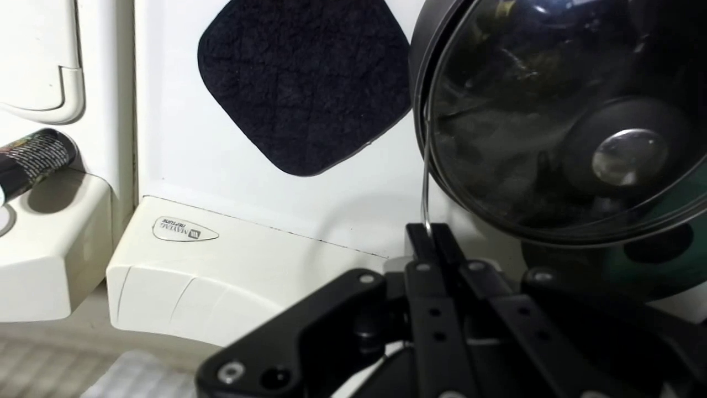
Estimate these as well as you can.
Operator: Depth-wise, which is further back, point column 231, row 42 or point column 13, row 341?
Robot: point column 13, row 341
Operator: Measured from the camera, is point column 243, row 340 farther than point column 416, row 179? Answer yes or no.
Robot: no
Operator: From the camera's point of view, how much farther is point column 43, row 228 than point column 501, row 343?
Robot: ~11.4 inches
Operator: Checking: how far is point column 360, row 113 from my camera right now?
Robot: ~14.1 inches
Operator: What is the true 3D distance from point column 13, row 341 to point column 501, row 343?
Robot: ~31.8 inches
